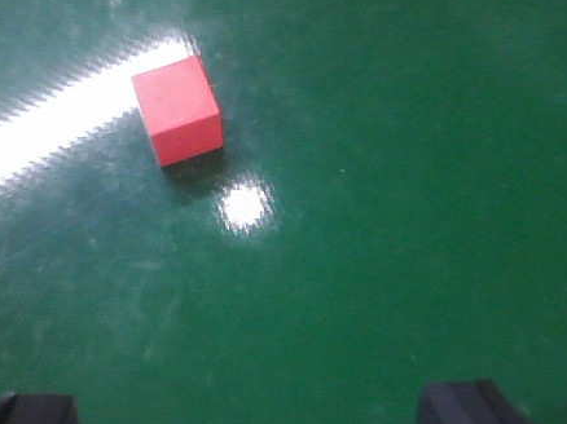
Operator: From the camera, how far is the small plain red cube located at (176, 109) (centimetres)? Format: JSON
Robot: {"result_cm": 29.8}
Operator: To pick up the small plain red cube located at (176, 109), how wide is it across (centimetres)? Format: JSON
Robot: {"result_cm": 3.4}
